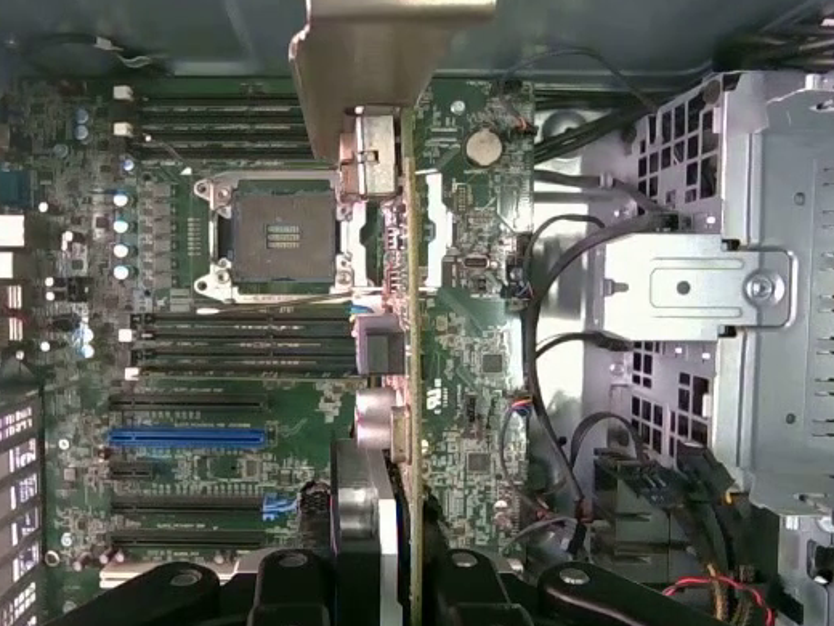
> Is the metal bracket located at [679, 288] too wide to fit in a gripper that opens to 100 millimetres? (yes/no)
No.
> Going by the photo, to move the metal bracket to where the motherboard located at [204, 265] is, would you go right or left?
Left.
